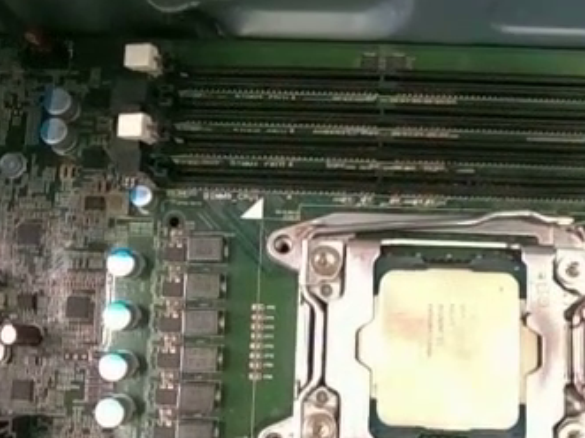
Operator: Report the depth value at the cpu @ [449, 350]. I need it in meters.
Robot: Around 0.187 meters
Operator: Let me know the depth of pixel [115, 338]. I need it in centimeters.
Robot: Around 20.1 centimeters
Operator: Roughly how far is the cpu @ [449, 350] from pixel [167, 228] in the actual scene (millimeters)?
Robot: Around 88 millimeters
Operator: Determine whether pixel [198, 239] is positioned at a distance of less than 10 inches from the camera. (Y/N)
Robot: Y
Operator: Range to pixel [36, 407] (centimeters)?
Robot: Around 20.0 centimeters
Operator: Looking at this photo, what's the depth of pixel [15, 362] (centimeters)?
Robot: Around 20.2 centimeters
